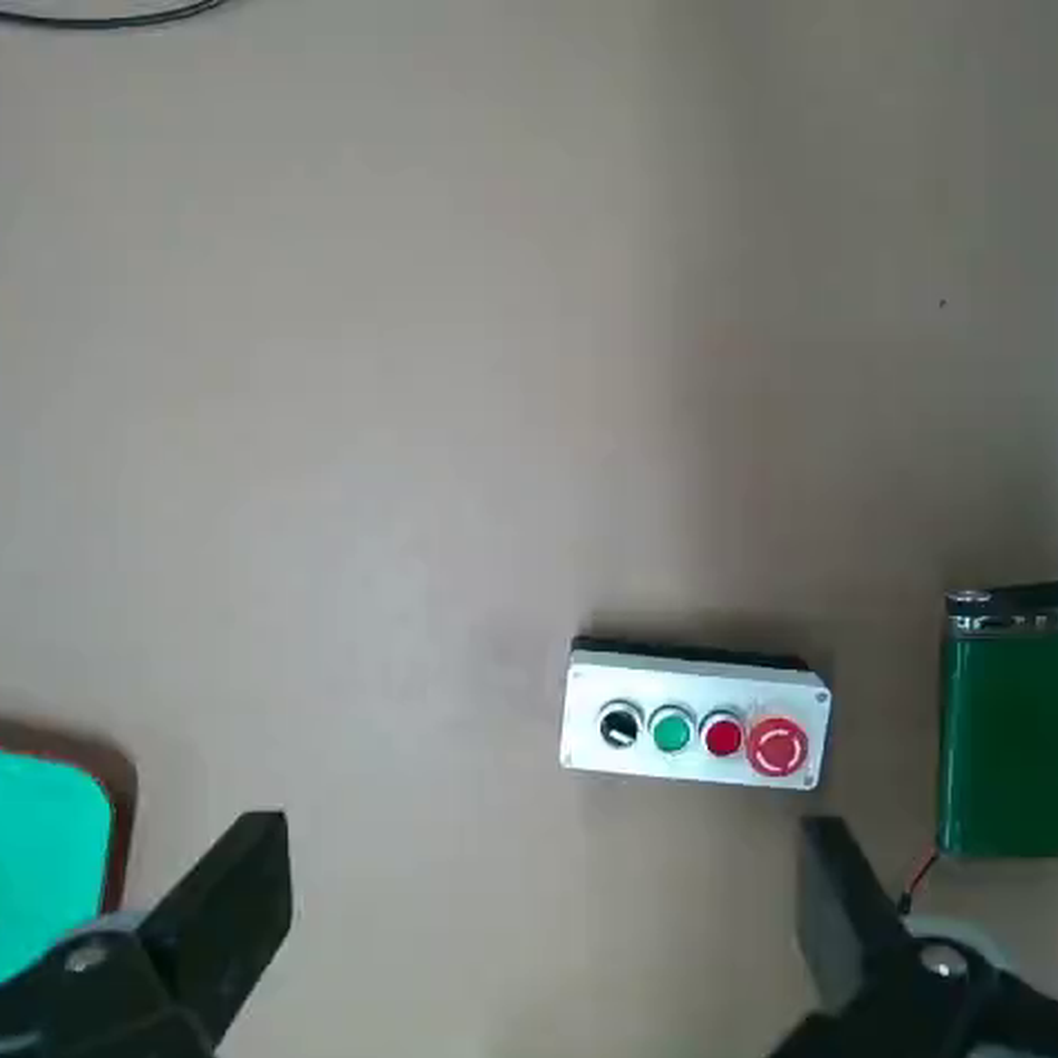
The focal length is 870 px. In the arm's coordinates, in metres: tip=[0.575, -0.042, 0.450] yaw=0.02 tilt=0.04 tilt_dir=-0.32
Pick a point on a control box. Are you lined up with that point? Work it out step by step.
Control box: at (697, 717)
Where the gripper would land: (571, 531)
Offset right in the image: about 0.080 m
Offset up in the image: about -0.113 m
Image right, in the arm's axes = (cos(yaw), sin(yaw)) = (cos(0.02), sin(0.02)) = (1.000, 0.020)
Image up, in the arm's axes = (-sin(yaw), cos(yaw)) = (-0.020, 1.000)
Move = offset right * image right + offset up * image up = 0.080 * (1.000, 0.020) + (-0.113) * (-0.020, 1.000) = (0.082, -0.111) m
Goal = tip + move = (0.575, -0.042) + (0.082, -0.111) = (0.657, -0.153) m
Distance to move = sqrt(0.082^2 + (-0.111)^2) = 0.138 m
Lined up (within 0.02 m)? 0.138 >= 0.02, so no
